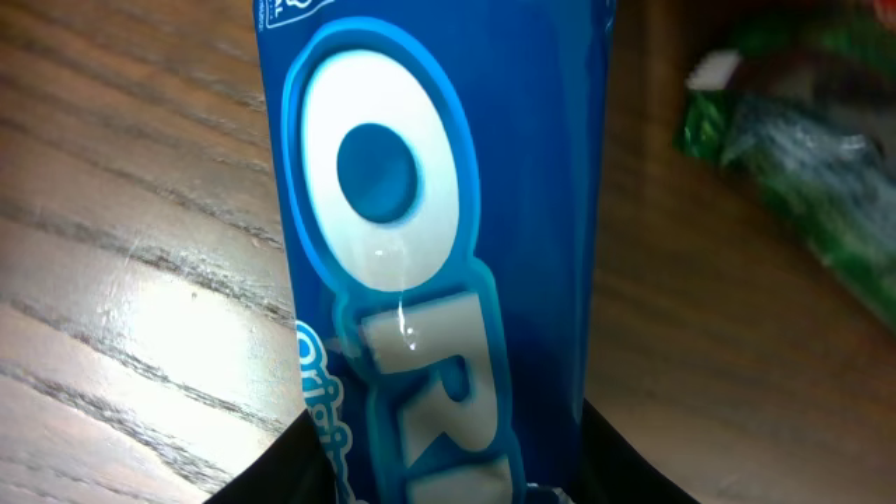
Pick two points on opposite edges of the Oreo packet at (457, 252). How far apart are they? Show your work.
Real size ≈ 4.5 cm
Edge pixels: (287, 252), (592, 252)
Apparent size = 592 − 287 = 305 px
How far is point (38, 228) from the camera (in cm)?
9.1
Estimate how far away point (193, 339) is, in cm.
9.6
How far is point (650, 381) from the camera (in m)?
0.10
